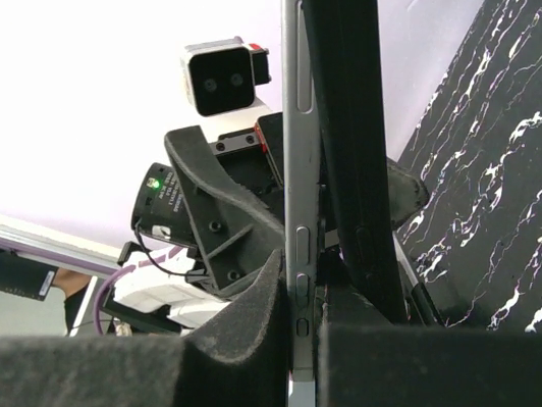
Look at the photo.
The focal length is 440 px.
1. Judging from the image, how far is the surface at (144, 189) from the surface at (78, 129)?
0.442 m
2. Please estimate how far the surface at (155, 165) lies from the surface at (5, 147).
0.496 m
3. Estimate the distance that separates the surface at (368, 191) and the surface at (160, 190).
0.261 m
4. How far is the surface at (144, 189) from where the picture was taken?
0.333 m
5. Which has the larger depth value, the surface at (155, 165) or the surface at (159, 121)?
the surface at (159, 121)
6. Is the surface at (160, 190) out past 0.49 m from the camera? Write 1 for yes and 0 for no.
0
